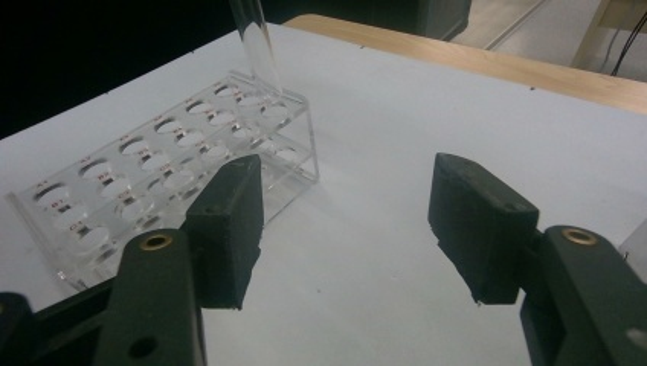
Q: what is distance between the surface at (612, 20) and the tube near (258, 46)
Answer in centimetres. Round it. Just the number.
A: 147
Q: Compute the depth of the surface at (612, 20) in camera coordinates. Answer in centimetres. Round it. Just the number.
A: 112
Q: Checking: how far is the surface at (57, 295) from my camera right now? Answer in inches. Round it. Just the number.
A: 8
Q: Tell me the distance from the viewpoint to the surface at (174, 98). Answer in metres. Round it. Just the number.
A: 0.37
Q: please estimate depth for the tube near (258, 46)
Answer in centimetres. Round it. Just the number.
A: 18
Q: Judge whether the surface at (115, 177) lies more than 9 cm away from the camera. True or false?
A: True
